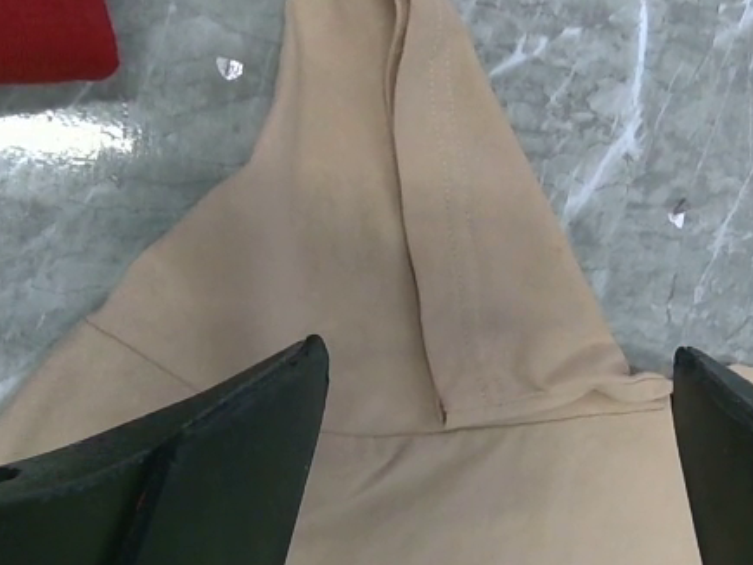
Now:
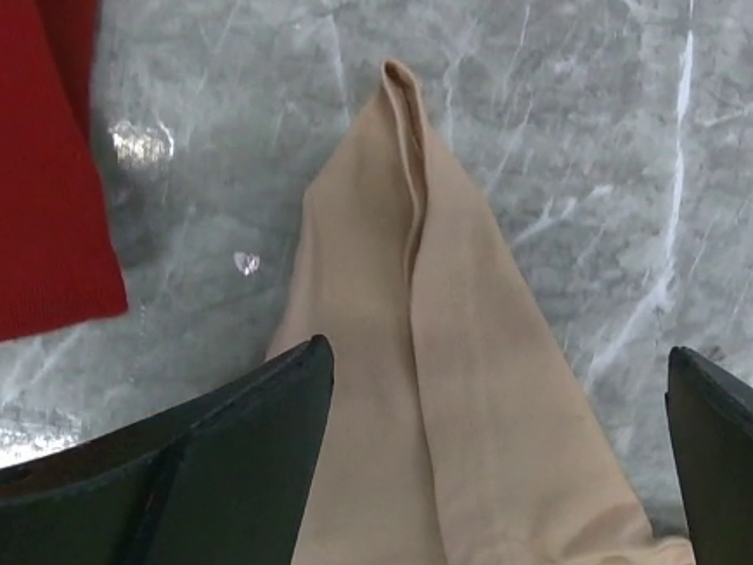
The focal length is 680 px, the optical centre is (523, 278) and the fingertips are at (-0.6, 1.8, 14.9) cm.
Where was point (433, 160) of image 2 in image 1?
out of view
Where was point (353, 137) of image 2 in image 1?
out of view
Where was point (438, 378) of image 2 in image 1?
[422, 202]
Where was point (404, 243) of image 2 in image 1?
[385, 64]
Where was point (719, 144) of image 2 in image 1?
[679, 0]
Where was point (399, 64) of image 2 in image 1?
out of view
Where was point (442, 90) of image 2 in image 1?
out of view
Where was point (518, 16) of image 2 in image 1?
out of view
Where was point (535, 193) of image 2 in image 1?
[509, 28]
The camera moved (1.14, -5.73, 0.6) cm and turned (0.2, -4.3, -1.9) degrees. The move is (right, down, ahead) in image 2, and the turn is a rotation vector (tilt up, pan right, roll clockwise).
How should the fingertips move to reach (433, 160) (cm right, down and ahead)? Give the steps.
Match in image 1: out of view, so can't triangulate
Estimated depth ~ 21.1 cm
Right of the camera = (x - centre x) * depth / focal length = (433 - 523) * 21.1 / 680 = -2.8 cm
Down from the camera = (y - centre y) * depth / focal length = (160 - 278) * 21.1 / 680 = -3.7 cm
Offset = (right, down, depth) - fingertips = (-2.8, -3.7, 21.1) - (-0.6, 1.8, 14.9) = (-2.2, -5.5, 6.2) cm
Would the fingertips close on that exact spot? no
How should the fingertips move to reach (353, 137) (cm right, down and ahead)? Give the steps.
Match in image 1: out of view, so can't triangulate
Estimated depth ~ 20.1 cm
Right of the camera = (x - centre x) * depth / focal length = (353 - 523) * 20.1 / 680 = -5.0 cm
Down from the camera = (y - centre y) * depth / focal length = (137 - 278) * 20.1 / 680 = -4.2 cm
Offset = (right, down, depth) - fingertips = (-5.0, -4.2, 20.1) - (-0.6, 1.8, 14.9) = (-4.4, -6.0, 5.2) cm
Would the fingertips close on that exact spot? no
